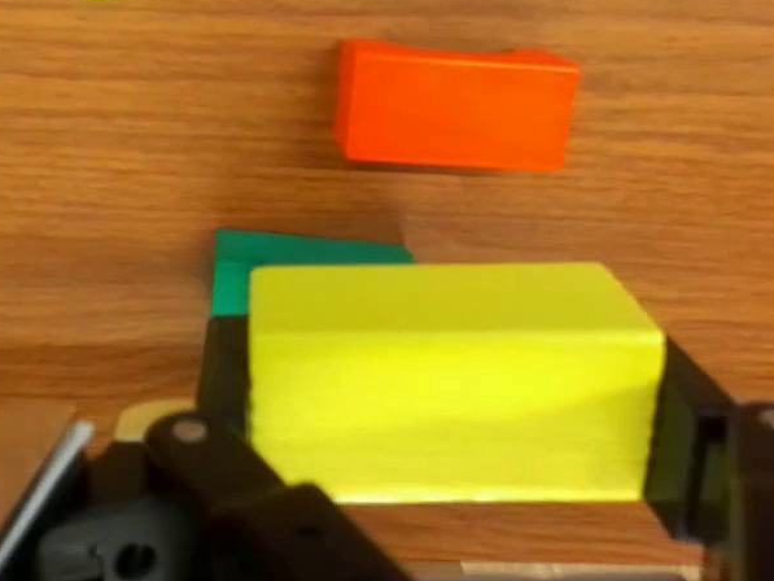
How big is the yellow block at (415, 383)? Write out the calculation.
Real size ≈ 6.2 cm
Endpoints: (250, 385), (657, 381)
Size in pixels = √((657 - 250)² + (385 - 381)²) = 407 px
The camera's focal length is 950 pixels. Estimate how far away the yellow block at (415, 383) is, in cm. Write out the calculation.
Depth = focal length × real size / size in pixels = 950 × 6.2 / 407 = 14.5 cm
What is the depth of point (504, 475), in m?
0.149
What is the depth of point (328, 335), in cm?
14.0
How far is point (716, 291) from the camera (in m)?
0.306
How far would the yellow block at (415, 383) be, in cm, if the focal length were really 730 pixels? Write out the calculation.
Depth = focal length × real size / size in pixels = 730 × 6.2 / 407 = 11.1 cm
